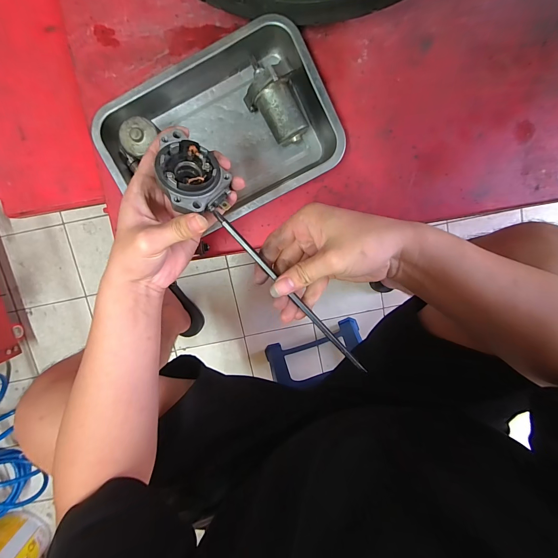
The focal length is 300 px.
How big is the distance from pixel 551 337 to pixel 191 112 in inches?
19.68

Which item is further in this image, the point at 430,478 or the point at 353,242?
the point at 430,478

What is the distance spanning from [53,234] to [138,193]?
0.69 m

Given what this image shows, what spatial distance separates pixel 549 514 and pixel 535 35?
58.3 centimetres

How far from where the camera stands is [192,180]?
257 millimetres

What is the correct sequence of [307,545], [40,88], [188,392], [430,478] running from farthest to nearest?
1. [40,88]
2. [188,392]
3. [430,478]
4. [307,545]

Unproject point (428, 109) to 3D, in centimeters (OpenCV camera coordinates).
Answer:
(22.5, -25.4, 44.8)

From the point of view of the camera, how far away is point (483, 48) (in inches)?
16.97

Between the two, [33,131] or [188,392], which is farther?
[33,131]

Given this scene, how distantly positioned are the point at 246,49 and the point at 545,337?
1.595 feet

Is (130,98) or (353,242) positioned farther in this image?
(130,98)

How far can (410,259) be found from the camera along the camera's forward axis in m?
0.26

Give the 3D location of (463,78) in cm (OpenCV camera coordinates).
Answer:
(26.9, -29.4, 43.7)

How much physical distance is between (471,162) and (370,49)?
225 mm

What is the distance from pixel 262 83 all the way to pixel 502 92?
14.01 inches

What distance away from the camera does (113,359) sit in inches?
11.20

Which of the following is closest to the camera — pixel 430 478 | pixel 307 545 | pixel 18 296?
pixel 307 545

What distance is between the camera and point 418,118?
1.475 feet

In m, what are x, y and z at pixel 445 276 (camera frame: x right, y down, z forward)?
(0.145, -0.002, 0.260)

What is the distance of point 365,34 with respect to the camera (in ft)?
1.41

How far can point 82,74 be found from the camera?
1.408 feet

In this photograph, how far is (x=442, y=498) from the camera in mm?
261

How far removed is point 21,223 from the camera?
79.2 centimetres
